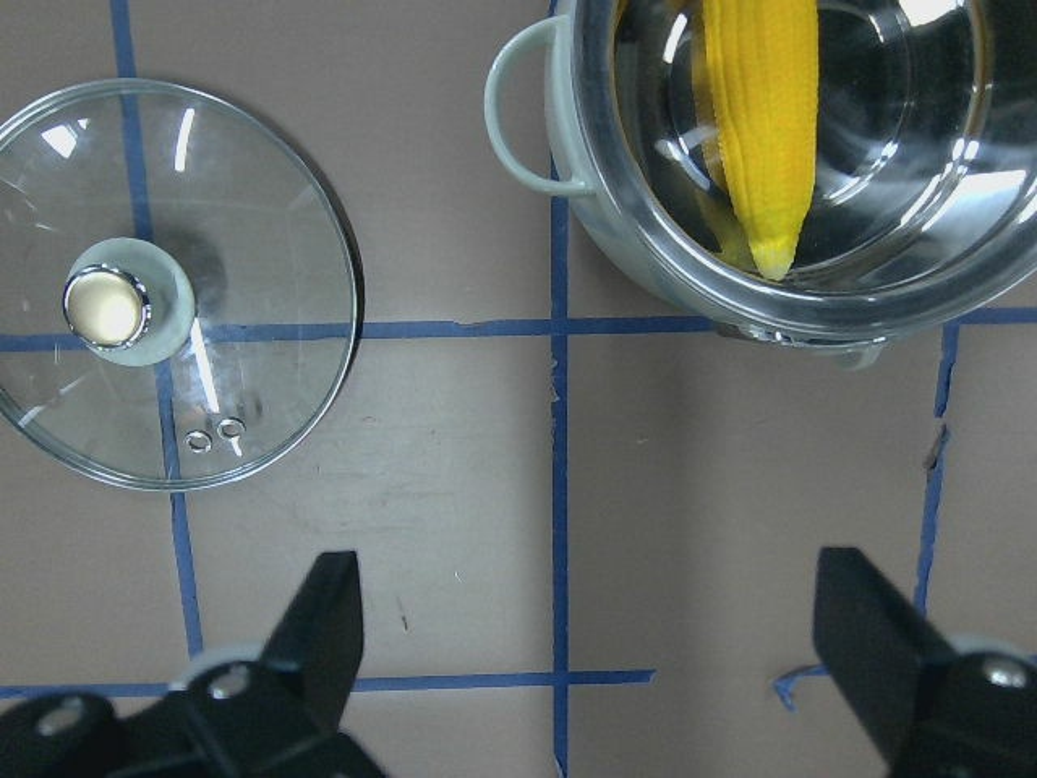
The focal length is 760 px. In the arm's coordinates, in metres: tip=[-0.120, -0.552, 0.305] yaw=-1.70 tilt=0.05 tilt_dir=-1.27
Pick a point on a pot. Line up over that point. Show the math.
Pot: at (569, 190)
Going straight down, the gripper lands at: (539, 357)
Offset right in the picture: about 0.010 m
Offset up in the picture: about 0.089 m
Picture right, in the arm's axes = (cos(yaw), sin(yaw)) = (cos(-1.70), sin(-1.70)) = (-0.129, -0.992)
Picture up, in the arm's axes = (-sin(yaw), cos(yaw)) = (0.992, -0.129)
Move = offset right * picture right + offset up * picture up = 0.010 * (-0.129, -0.992) + 0.089 * (0.992, -0.129) = (0.087, -0.021) m
Target = tip + move = (-0.120, -0.552) + (0.087, -0.021) = (-0.033, -0.573) m
Length of the move = sqrt(0.087^2 + (-0.021)^2) = 0.089 m
Lined up already (within 0.02 m)? 0.089 >= 0.02, so no
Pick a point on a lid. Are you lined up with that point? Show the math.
Lid: at (170, 310)
Going straight down, the gripper lands at: (539, 357)
Offset right in the picture: about -0.199 m
Offset up in the picture: about 0.036 m
Picture right, in the arm's axes = (cos(yaw), sin(yaw)) = (cos(-1.70), sin(-1.70)) = (-0.129, -0.992)
Picture up, in the arm's axes = (-sin(yaw), cos(yaw)) = (0.992, -0.129)
Move = offset right * picture right + offset up * picture up = -0.199 * (-0.129, -0.992) + 0.036 * (0.992, -0.129) = (0.061, 0.193) m
Target = tip + move = (-0.120, -0.552) + (0.061, 0.193) = (-0.059, -0.359) m
Length of the move = sqrt(0.061^2 + 0.193^2) = 0.202 m
Lined up (within 0.02 m)? 0.202 >= 0.02, so no
